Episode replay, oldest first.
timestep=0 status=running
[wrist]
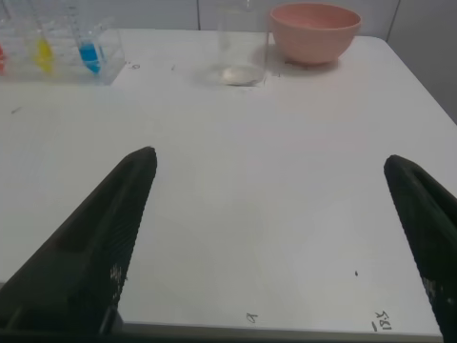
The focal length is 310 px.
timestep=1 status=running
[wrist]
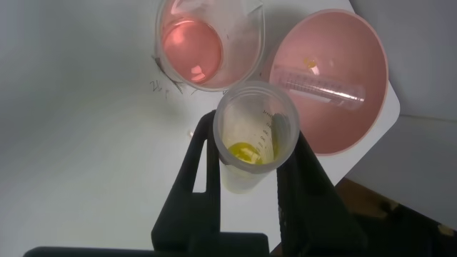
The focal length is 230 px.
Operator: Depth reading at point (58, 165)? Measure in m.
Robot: 0.242 m.
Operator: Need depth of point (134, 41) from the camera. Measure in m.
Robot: 0.241 m.
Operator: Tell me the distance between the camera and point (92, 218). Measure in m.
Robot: 0.262 m.
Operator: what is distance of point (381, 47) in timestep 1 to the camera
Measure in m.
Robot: 0.248 m.
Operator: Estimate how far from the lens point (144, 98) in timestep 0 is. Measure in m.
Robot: 0.445 m.
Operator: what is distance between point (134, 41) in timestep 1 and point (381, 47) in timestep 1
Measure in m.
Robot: 0.264 m.
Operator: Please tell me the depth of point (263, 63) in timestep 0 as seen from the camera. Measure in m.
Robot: 0.487 m.
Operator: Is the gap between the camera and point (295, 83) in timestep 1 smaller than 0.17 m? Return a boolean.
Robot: False
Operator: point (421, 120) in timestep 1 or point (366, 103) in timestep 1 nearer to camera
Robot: Point (366, 103) in timestep 1.
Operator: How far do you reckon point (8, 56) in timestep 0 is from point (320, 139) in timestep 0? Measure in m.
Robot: 0.487 m.
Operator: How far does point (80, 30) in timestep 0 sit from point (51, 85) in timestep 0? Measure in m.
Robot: 0.095 m.
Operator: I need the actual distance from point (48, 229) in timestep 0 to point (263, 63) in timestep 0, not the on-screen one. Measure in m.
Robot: 0.372 m.
